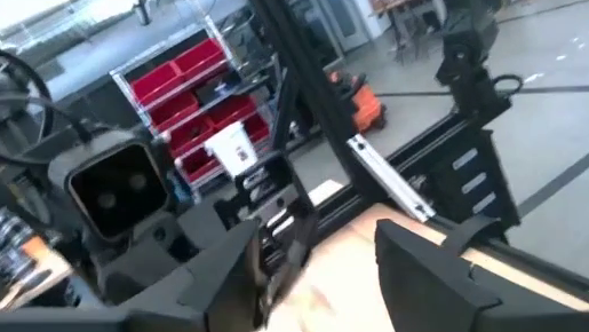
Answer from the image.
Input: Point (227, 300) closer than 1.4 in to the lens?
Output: No
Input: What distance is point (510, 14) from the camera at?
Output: Its depth is about 4290 mm.
